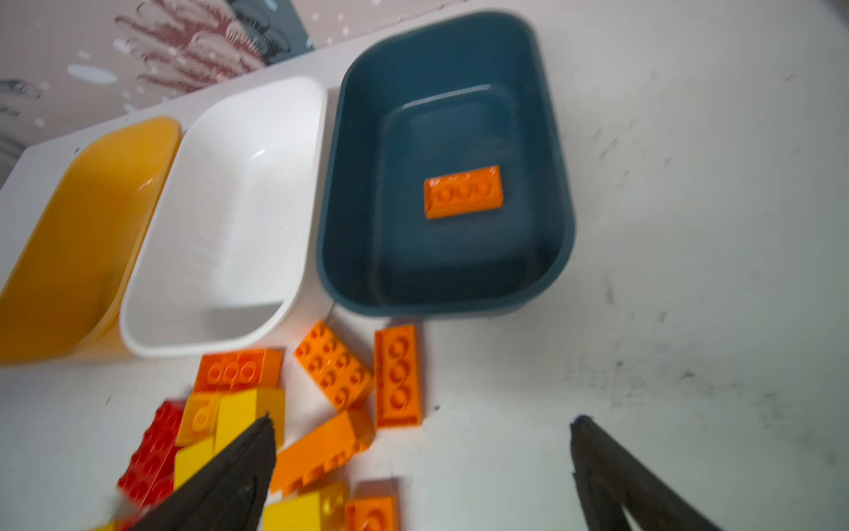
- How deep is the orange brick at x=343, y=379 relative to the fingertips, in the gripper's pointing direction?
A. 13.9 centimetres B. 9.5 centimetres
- B.
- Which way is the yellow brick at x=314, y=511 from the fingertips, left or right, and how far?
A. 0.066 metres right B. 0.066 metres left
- B.
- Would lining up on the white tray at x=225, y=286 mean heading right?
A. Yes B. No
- B.
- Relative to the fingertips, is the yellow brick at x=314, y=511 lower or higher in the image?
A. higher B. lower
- B.
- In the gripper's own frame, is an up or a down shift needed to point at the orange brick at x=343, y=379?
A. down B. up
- A.
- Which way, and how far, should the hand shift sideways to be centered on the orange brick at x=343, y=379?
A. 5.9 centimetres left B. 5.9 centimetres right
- A.
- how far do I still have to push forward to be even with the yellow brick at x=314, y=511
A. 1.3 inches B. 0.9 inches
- A.
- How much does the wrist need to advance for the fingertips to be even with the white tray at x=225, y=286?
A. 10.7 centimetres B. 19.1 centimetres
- B.
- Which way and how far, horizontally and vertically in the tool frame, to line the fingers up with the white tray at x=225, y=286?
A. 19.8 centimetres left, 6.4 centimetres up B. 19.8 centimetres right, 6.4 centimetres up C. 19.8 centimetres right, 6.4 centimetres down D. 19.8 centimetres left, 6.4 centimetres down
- D.
